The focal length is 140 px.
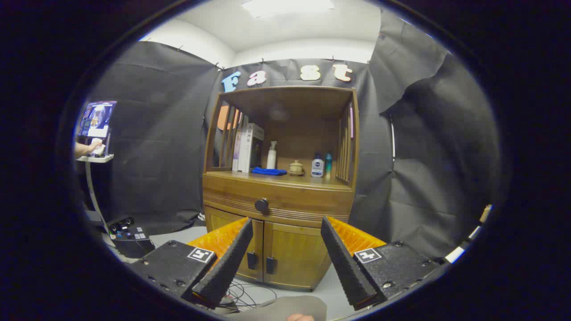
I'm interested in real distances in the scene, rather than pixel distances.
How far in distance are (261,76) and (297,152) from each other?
1.063m

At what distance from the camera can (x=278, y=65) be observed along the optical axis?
45.37 inches

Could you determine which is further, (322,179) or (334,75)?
(334,75)

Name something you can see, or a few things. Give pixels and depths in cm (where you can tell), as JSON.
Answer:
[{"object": "cabinet", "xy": [285, 249], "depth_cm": 43.8}, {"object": "countertop", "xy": [250, 177]}, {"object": "drawer", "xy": [276, 199], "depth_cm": 44.2}, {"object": "blue cloth", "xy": [268, 171], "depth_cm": 67.6}]

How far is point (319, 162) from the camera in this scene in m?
0.737

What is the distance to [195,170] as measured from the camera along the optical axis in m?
1.167

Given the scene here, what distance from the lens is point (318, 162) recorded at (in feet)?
2.424

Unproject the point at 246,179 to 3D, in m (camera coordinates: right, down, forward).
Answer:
(-0.146, 0.067, 0.471)

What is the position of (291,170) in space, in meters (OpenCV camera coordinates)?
(0.008, 0.048, 0.731)

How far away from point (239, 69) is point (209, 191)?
5.141 feet

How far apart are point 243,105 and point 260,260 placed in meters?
0.840

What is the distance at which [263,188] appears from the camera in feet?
1.481

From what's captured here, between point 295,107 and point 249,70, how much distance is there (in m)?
1.126

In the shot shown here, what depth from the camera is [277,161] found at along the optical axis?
814 millimetres

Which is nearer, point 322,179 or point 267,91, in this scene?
point 267,91

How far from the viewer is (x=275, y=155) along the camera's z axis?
0.786m

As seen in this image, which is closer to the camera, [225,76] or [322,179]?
[322,179]

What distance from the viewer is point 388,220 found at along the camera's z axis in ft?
2.417
